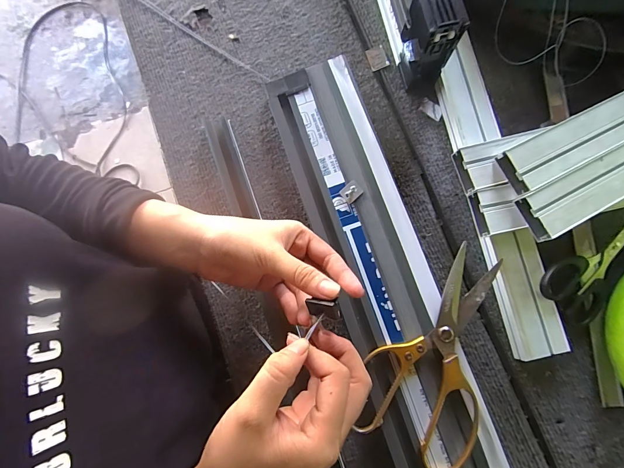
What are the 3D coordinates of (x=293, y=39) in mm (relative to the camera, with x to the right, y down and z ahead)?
(-22, -229, 391)

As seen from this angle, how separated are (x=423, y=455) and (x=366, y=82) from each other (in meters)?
0.376

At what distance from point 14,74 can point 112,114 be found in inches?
19.96

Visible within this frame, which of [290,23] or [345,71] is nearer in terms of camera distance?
[345,71]

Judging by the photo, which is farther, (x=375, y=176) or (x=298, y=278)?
(x=375, y=176)

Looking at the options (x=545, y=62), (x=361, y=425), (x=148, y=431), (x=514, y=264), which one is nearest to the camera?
(x=148, y=431)

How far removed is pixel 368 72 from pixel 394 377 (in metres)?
0.325

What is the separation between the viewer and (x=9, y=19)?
1531 millimetres

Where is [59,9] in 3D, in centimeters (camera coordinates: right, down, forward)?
(-117.5, -104.6, 154.9)

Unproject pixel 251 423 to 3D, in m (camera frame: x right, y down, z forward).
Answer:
(-0.035, 0.108, 0.189)

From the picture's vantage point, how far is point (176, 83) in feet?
1.247

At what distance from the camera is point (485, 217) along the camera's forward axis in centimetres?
31.2

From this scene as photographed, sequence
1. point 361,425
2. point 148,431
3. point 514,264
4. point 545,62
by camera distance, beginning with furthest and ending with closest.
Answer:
point 545,62 → point 514,264 → point 361,425 → point 148,431

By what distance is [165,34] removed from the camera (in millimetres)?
392

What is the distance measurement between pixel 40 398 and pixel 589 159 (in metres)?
0.447

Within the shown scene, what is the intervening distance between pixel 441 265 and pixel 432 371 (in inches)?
4.07

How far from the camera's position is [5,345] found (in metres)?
0.159

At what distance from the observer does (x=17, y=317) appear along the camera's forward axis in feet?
0.542

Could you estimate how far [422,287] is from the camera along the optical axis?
0.311 m

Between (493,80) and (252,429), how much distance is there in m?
0.421

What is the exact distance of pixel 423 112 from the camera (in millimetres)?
371

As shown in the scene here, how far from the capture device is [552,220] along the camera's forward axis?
29.3 centimetres

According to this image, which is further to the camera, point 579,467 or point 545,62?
point 545,62
